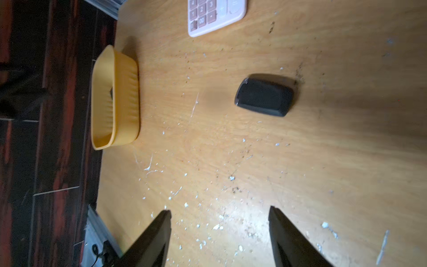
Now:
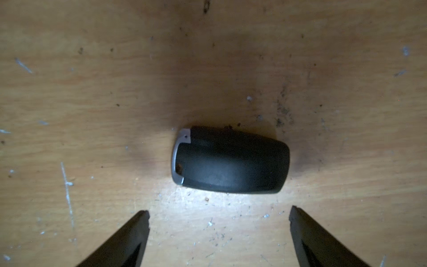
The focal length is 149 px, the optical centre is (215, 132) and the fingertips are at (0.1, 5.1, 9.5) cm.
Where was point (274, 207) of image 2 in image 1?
[283, 139]
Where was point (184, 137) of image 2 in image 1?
[245, 81]
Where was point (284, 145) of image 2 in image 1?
[290, 89]
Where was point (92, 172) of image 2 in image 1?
[206, 99]
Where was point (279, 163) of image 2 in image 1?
[284, 96]
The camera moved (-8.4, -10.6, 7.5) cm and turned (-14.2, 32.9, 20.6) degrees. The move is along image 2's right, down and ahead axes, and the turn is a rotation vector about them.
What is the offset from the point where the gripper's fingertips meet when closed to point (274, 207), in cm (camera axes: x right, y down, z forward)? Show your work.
Match in image 1: (283, 139)
Lens distortion: small
Without the rotation = (283, 139) rotated by (14.2, -32.9, -20.6) degrees = (187, 94)
Parallax in y = 94 - 207 = -113 px
Pixels from centre = 94 - 132 = -38 px
Depth = (focal length × move down - pixels from centre × move ahead) / parallax = (149 × (-10.6) - (-38) × 7.5) / (-113) = (-1579.4 - (-285)) / (-113) = -1294.4 / (-113) = 11.5 cm
Right of the camera ≈ 4.5 cm
Down from the camera ≈ 5.4 cm
From the fingertips = (right, down, depth) - fingertips = (4.5, 5.4, 11.5) - (0.1, 5.1, 9.5) = (4.4, 0.3, 2.0) cm
Is that point where the fingertips would close? no
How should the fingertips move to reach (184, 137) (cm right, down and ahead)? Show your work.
Match in image 1: (245, 81)
Lens distortion: small, but non-square pixels can throw off triangulation
Depth ≈ 9.2 cm
Right of the camera = (x - centre x) × depth / focal length = (184 - 215) × 9.2 / 149 = -1.9 cm
Down from the camera = (y - centre y) × depth / focal length = (137 - 132) × 9.2 / 149 = 0.3 cm
From the fingertips = (right, down, depth) - fingertips = (-1.9, 0.3, 9.2) - (0.1, 5.1, 9.5) = (-2.0, -4.8, -0.3) cm
Is that point where the fingertips would close? no
